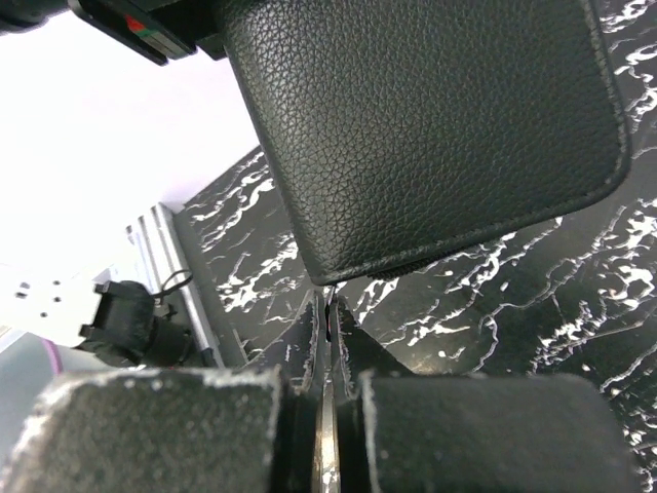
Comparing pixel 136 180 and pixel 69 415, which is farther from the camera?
pixel 136 180

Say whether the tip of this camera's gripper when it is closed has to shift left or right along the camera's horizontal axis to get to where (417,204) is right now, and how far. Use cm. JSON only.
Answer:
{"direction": "right", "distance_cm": 2.5}

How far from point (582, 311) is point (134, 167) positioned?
0.677m

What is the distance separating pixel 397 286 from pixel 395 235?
35.9 cm

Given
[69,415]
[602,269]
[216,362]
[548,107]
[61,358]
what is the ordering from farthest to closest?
1. [61,358]
2. [216,362]
3. [602,269]
4. [548,107]
5. [69,415]

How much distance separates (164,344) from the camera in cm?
50.0

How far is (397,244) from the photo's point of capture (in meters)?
0.113

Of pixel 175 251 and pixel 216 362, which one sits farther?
pixel 175 251

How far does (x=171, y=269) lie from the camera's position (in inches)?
25.16

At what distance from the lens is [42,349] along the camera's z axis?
684 millimetres

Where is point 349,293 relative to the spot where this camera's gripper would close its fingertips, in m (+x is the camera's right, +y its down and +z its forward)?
(0.022, 0.032, 0.337)

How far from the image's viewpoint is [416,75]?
11.1 cm

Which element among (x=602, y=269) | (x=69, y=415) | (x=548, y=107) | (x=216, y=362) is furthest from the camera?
(x=216, y=362)

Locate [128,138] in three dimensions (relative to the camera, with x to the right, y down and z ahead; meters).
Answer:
(-0.327, -0.181, 0.641)

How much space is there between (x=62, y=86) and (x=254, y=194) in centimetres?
30.1

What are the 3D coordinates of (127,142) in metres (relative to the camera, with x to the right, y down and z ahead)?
(-0.331, -0.175, 0.645)

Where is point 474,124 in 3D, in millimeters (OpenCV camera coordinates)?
(39, -35, 110)

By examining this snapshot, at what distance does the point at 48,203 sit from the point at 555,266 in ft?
2.430

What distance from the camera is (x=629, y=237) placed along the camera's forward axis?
0.389 metres

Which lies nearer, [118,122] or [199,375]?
[199,375]

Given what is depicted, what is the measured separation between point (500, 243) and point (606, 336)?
0.435 ft

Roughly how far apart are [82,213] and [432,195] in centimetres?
74.1

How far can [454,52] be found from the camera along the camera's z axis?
0.109m

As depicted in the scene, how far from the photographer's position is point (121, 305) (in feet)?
1.456

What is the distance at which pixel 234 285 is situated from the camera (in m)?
0.570

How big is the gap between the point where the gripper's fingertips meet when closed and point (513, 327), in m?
0.309

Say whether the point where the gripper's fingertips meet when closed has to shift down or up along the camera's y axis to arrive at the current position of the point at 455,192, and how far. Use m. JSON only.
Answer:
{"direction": "up", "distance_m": 0.035}
